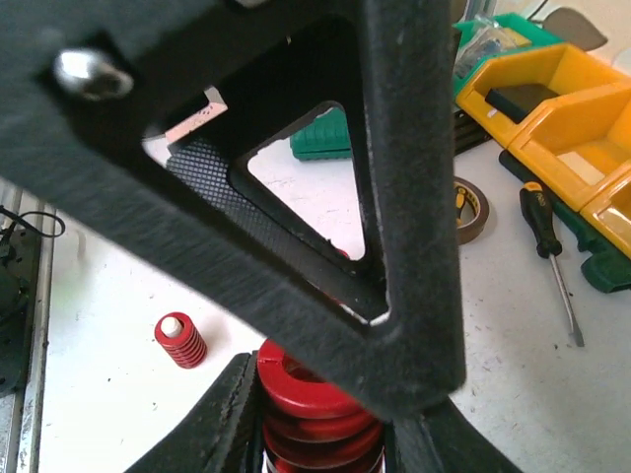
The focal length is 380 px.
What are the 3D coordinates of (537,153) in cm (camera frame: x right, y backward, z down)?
(26.8, -45.2, -9.7)

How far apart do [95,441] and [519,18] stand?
76.8 cm

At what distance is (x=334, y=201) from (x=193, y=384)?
0.833ft

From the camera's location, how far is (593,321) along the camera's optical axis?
1.180 ft

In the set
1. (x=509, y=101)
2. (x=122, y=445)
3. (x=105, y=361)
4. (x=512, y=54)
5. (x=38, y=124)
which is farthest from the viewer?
(x=512, y=54)

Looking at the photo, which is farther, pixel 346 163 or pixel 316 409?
pixel 346 163

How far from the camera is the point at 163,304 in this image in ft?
1.244

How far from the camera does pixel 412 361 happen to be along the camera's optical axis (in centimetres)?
6.3

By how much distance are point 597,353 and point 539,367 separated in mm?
57

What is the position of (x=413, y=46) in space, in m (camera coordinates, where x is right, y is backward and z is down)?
(0.013, -0.048, -0.024)

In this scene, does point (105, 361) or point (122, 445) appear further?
point (105, 361)

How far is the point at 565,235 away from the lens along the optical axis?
42.2 centimetres

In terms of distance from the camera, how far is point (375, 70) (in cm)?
4.9

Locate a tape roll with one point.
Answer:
(472,209)

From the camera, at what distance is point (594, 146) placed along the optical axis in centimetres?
51.0

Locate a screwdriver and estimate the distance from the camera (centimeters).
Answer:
(551, 251), 39.6 centimeters

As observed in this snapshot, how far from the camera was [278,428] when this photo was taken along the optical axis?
81 mm

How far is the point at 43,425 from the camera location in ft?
1.024

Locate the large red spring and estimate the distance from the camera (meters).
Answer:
[317, 408], 0.077 meters

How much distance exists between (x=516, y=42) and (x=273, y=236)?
0.627 metres
